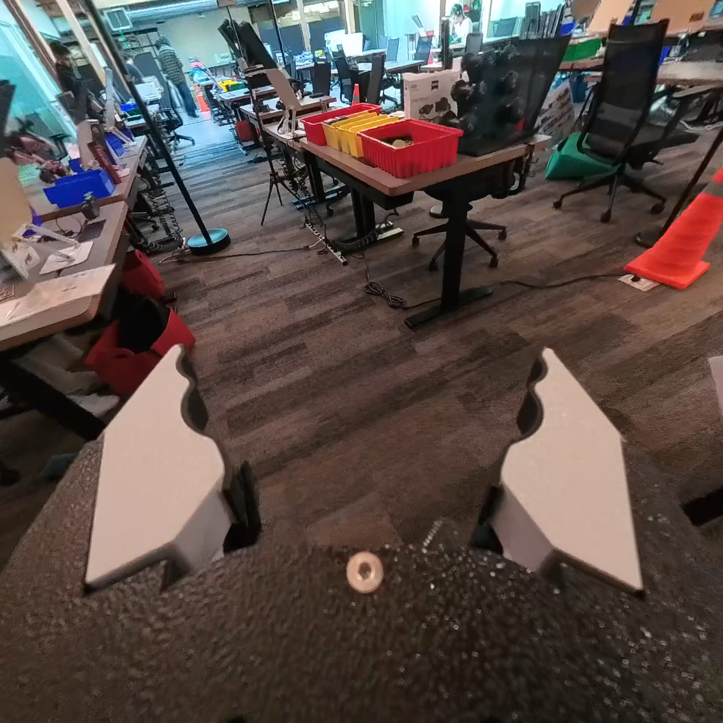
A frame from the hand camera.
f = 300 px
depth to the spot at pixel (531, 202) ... 8.5 feet.
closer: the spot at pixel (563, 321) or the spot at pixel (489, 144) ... The spot at pixel (489, 144).
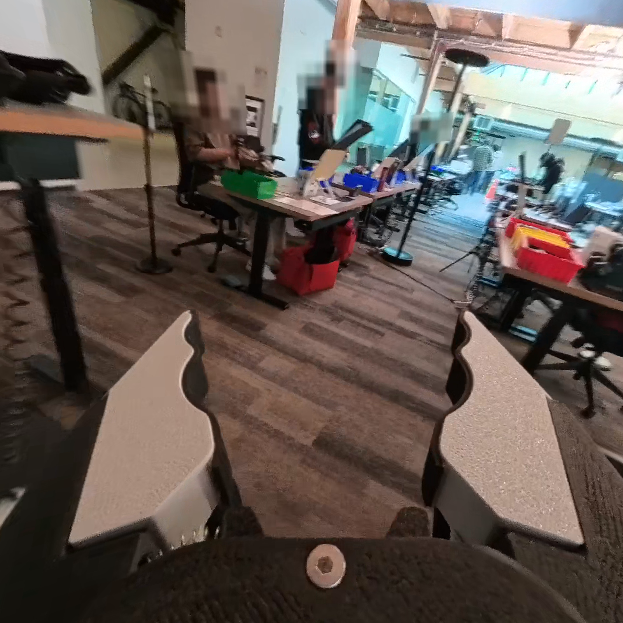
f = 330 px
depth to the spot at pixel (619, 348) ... 6.0 feet.
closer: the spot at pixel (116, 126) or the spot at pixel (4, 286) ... The spot at pixel (116, 126).
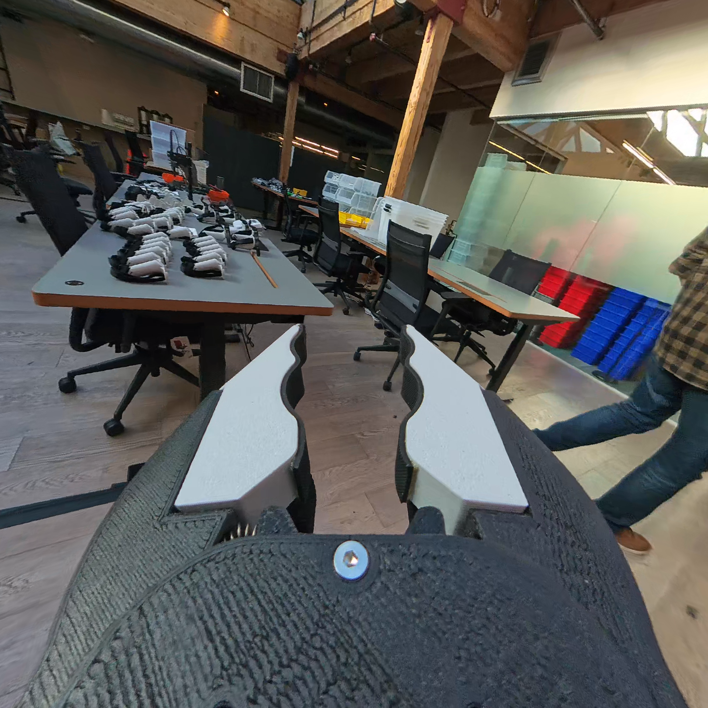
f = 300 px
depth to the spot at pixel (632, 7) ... 9.1 feet.
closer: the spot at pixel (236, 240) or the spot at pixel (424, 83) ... The spot at pixel (236, 240).
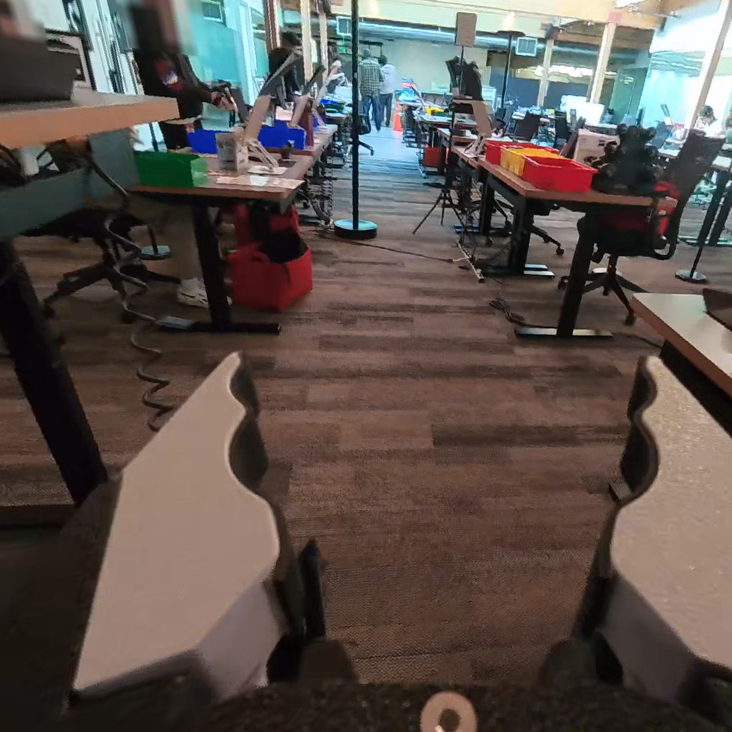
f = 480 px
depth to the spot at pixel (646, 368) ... 0.4 feet.
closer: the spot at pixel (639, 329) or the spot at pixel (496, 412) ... The spot at pixel (496, 412).
